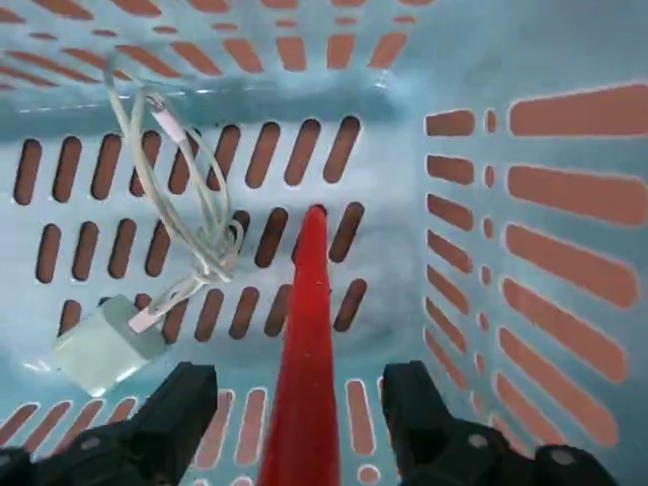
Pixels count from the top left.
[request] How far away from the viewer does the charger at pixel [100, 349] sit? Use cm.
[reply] 22.8 centimetres
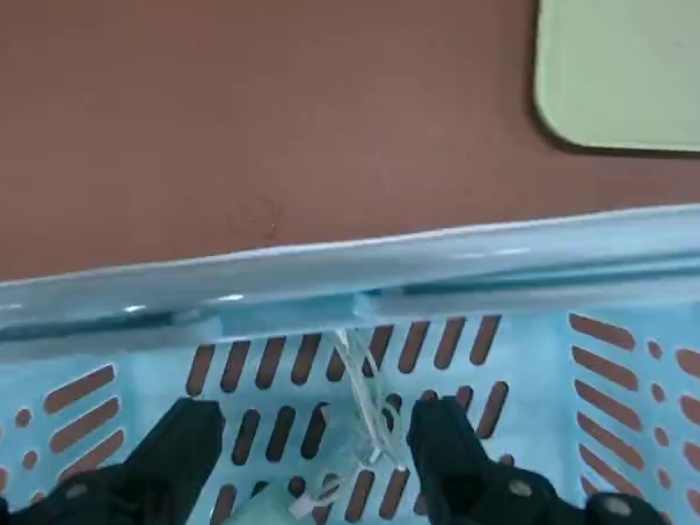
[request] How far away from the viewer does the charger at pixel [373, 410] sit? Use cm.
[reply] 27.4 centimetres
